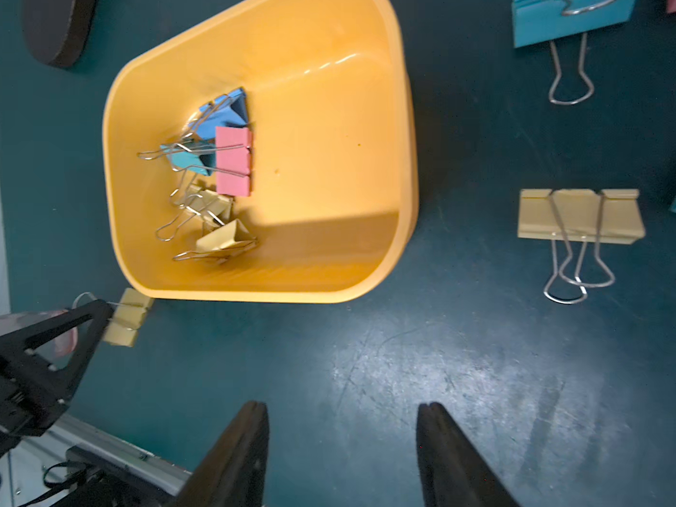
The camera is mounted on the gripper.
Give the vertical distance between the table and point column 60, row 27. 0.9 inches.
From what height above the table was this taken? 8.6 inches.
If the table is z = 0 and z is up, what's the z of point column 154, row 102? 1.5 inches.
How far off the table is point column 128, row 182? 2.2 inches.
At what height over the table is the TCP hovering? 5.3 inches.
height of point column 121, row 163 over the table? 2.4 inches.
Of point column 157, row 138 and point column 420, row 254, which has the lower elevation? Point column 420, row 254.
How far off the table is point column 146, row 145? 1.6 inches.
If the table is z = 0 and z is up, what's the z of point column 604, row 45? 0.0 inches.
